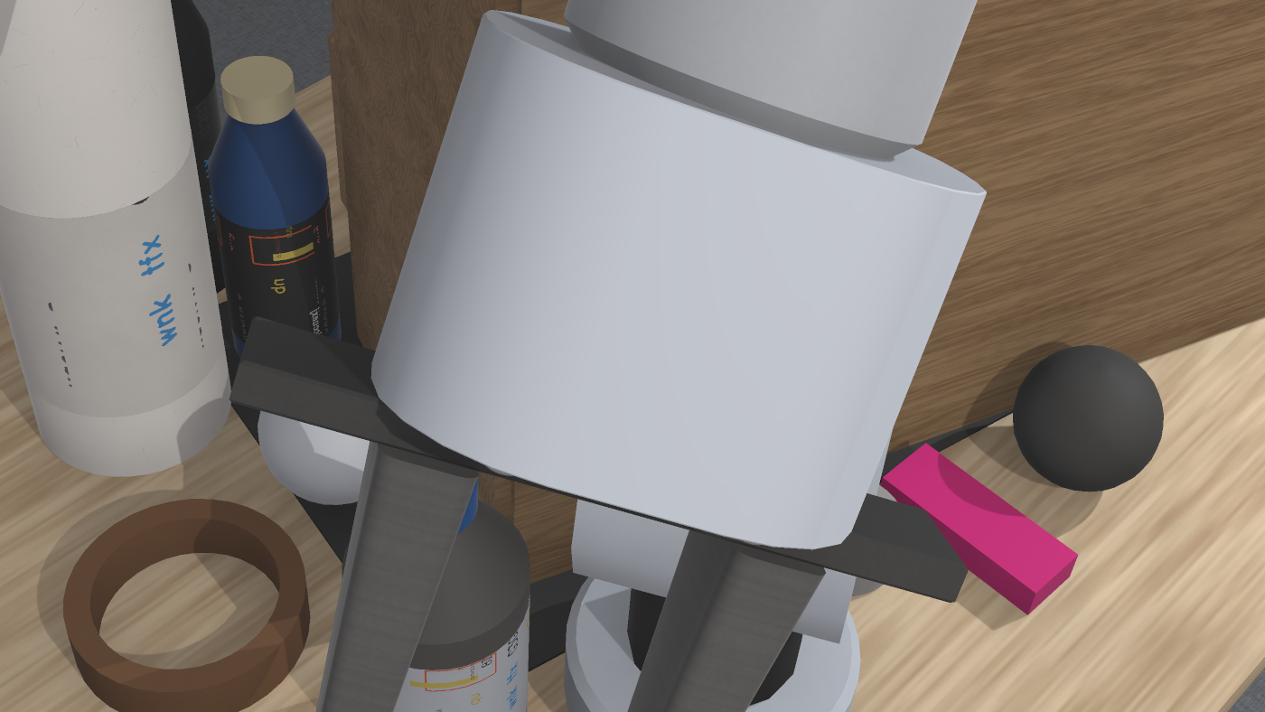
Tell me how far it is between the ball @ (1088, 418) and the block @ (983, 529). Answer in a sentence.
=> The segment joining the ball @ (1088, 418) and the block @ (983, 529) has a length of 6.6 cm.
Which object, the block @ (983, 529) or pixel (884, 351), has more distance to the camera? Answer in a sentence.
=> Of the block @ (983, 529) and pixel (884, 351), the camera is farther from the block @ (983, 529).
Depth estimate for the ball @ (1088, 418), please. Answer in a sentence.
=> From the lens, the ball @ (1088, 418) is about 77.9 cm away.
